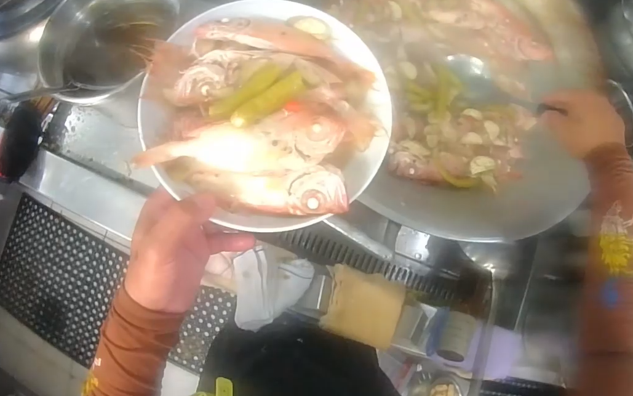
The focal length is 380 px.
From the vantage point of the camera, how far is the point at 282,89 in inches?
10.96

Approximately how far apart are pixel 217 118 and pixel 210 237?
11.4cm

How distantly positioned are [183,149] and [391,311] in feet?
1.370

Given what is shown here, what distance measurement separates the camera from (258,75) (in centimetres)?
28.1

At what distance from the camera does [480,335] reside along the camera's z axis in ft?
1.875

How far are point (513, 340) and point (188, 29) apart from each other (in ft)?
2.323

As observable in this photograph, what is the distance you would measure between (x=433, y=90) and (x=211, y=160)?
1.147 ft

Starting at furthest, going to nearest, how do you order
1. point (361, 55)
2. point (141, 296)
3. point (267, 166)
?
point (361, 55)
point (267, 166)
point (141, 296)

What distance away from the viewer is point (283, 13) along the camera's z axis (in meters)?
0.359

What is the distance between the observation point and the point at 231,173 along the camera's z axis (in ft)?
1.008

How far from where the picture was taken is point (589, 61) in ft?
1.601

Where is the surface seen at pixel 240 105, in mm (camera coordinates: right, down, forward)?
(-57, -69, 275)

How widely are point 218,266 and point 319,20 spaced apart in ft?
1.204

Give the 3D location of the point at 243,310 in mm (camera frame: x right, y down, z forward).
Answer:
(-108, 161, 524)

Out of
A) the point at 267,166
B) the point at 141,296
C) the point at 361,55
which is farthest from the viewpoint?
the point at 361,55

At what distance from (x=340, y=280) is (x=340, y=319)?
62mm

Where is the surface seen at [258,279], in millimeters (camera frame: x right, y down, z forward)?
(-83, 114, 521)

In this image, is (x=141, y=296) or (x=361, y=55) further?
(x=361, y=55)

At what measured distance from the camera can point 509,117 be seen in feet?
1.698

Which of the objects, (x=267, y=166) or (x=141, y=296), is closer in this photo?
(x=141, y=296)

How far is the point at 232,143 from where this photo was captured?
0.285 m

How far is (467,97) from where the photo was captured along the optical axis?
509 mm
